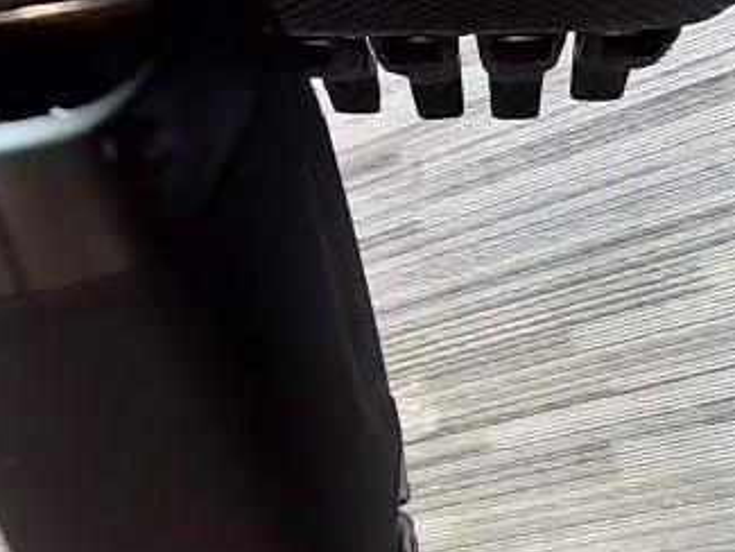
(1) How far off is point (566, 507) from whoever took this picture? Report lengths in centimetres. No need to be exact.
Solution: 50 cm.
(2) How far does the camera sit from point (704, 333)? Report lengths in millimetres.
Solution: 465 mm.
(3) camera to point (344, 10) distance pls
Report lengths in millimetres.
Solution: 63 mm.
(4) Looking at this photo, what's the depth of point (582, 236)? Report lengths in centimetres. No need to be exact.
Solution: 50 cm.
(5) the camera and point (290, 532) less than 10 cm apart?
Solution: Yes.
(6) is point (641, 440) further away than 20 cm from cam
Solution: Yes.
